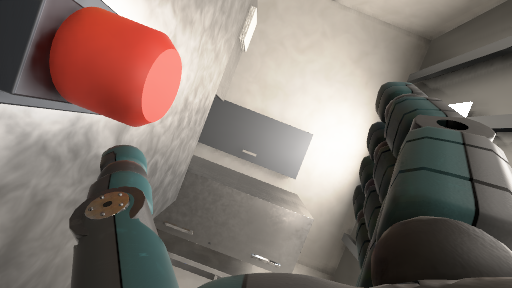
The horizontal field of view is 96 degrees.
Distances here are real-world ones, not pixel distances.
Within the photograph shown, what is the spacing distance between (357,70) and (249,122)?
212.8 centimetres

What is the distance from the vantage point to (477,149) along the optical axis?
0.068 m

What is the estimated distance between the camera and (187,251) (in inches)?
131.50

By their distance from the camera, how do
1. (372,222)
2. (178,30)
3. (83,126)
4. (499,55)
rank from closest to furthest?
(372,222) → (83,126) → (178,30) → (499,55)

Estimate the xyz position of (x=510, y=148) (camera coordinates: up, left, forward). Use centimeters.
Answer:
(-4.3, -240.6, 217.6)

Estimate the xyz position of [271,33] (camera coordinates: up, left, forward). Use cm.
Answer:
(194.3, -27.3, 404.8)

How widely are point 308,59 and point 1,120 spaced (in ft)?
14.036

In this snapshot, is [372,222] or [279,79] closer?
[372,222]

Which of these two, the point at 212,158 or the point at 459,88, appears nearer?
the point at 459,88

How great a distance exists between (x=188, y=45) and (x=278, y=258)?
103.50 inches

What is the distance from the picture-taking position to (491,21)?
2947mm

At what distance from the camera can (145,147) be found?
0.573 meters

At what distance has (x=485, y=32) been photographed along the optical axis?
297.4cm

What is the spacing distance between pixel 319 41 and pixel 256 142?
209.8cm

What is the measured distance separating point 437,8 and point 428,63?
0.864m

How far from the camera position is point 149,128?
21.84 inches

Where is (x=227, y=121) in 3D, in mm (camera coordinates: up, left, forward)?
(390, 494, 3993)

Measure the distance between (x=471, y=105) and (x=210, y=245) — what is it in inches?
138.42

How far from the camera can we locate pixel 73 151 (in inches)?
13.48

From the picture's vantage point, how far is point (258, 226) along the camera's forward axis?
2.635 meters

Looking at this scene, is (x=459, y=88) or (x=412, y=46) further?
(x=412, y=46)

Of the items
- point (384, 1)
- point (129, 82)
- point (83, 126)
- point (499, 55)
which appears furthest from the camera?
point (384, 1)

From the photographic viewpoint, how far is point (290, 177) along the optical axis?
4.040 meters
